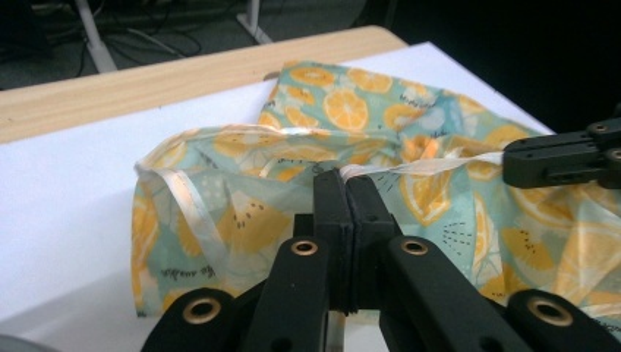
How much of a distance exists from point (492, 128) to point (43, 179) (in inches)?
15.61

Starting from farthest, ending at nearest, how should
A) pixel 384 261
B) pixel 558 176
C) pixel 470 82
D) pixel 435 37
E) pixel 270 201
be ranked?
pixel 435 37
pixel 470 82
pixel 558 176
pixel 270 201
pixel 384 261

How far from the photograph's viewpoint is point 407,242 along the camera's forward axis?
7.3 centimetres

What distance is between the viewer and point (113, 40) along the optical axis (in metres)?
1.42

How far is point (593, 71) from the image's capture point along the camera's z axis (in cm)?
69.3

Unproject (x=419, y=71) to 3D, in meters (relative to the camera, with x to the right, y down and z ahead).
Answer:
(0.141, -0.136, 0.411)

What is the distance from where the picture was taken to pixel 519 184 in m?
0.18

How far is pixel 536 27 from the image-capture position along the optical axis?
2.555 feet

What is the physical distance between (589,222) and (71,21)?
6.453 ft

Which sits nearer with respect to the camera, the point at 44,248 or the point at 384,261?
the point at 384,261

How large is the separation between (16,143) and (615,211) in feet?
1.30

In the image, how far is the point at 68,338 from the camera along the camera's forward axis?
6.84 inches

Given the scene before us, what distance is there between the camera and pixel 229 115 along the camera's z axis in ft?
0.99

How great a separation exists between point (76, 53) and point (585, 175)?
69.11 inches

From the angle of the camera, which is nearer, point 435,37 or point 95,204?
point 95,204

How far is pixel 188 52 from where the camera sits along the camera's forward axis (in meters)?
1.46

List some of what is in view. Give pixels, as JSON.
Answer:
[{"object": "cloth", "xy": [322, 147]}]

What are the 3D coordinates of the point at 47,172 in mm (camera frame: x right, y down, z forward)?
(-195, -3, 234)
